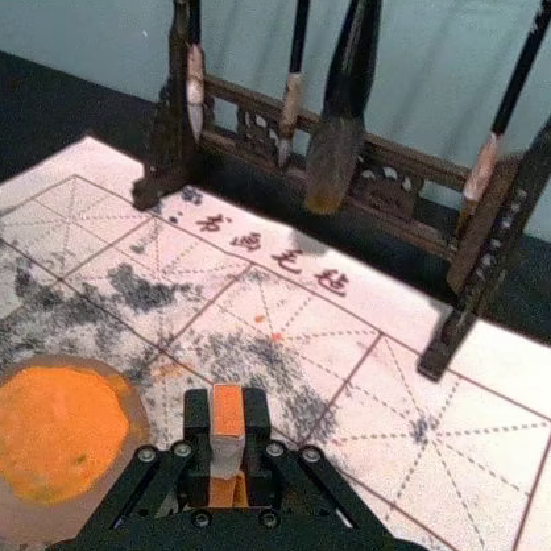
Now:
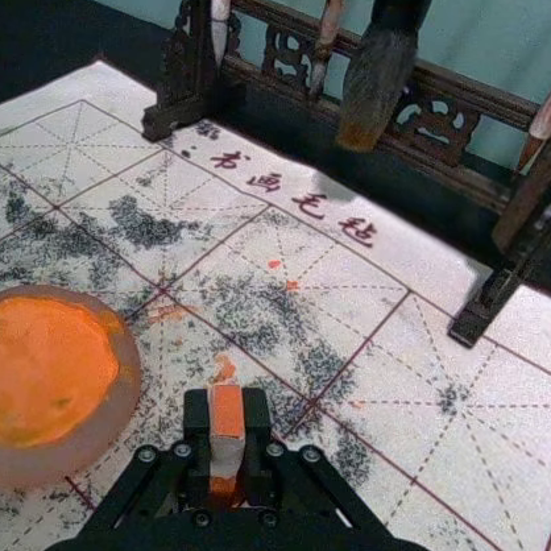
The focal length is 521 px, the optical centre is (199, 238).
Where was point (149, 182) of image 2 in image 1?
[142, 249]
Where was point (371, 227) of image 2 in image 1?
[343, 277]
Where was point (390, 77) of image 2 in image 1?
[344, 153]
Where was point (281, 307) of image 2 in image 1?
[268, 359]
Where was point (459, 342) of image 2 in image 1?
[427, 376]
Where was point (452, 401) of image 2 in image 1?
[424, 431]
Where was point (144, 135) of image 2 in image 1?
[134, 205]
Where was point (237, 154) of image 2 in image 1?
[220, 217]
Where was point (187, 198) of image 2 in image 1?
[178, 262]
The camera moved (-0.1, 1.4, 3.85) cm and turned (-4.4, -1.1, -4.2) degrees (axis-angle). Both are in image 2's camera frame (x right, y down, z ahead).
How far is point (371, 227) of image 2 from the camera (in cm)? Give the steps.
Match in image 1: (343, 277)
Lens distortion: small
Corrected for the turn = (343, 277) rotated by (4.4, 1.1, 4.2) degrees = (351, 248)
Disparity in y = 248 − 227 = 21 px
Pixels from centre = 248 − 238 = 10 px
Depth = (focal length × move down − pixels from centre × move ahead) / disparity = (521 × 1.4 − 10 × 3.85) / 21 = (729.4 − 38.5) / 21 = 690.9 / 21 = 32.9 cm
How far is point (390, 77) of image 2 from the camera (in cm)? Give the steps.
Match in image 1: (344, 153)
Lens distortion: small
Corrected for the turn = (344, 153) rotated by (4.4, 1.1, 4.2) degrees = (365, 122)
Disparity in y = 122 − 77 = 45 px
Pixels from centre = 122 − 238 = -116 px
Depth = (focal length × move down − pixels from centre × move ahead) / disparity = (521 × 1.4 − (-116) × 3.85) / 45 = (729.4 − (-446.6)) / 45 = 1176 / 45 = 26.1 cm
